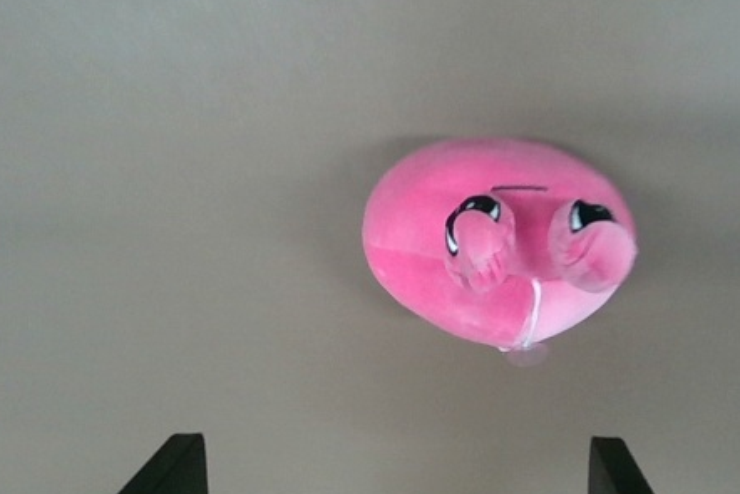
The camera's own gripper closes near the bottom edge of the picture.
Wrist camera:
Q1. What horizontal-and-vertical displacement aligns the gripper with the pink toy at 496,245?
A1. 4.1 centimetres right / 3.8 centimetres up.

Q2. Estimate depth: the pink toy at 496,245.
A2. 34.8 centimetres.

